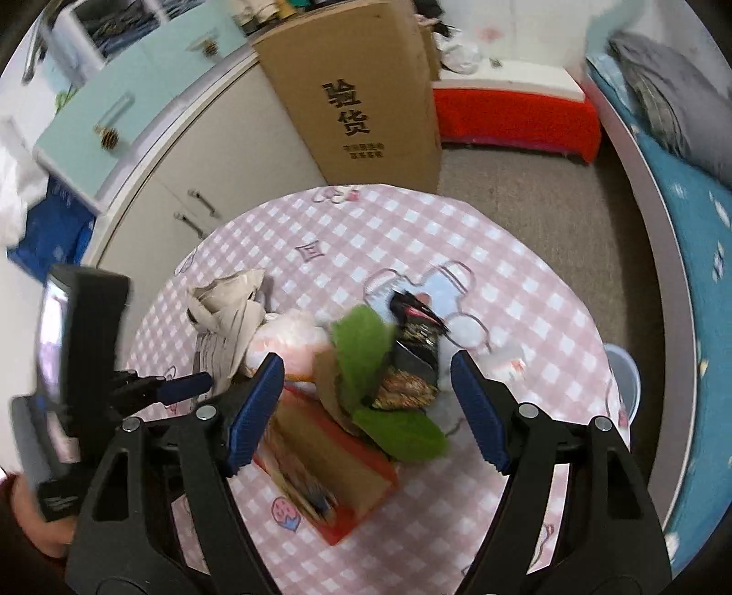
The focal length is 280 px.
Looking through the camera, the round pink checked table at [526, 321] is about 18.2 centimetres away.
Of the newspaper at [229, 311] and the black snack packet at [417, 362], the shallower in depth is the black snack packet.
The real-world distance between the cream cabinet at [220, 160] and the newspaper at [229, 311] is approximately 62.1 centimetres.
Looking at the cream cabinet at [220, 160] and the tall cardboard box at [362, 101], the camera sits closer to the cream cabinet.
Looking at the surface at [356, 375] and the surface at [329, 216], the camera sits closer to the surface at [356, 375].
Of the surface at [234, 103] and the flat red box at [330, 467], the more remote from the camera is the surface at [234, 103].
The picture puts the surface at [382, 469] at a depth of 14.5 centimetres.
